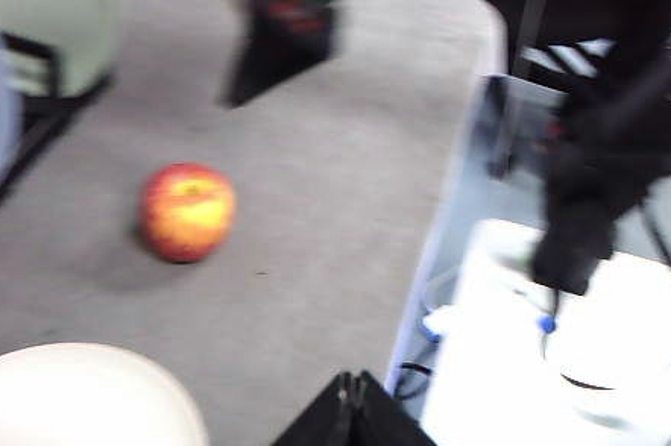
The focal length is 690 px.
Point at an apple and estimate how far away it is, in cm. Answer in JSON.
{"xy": [187, 205], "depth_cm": 53.6}
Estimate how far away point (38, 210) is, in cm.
59.5
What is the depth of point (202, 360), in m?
0.525
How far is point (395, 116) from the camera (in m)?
0.732
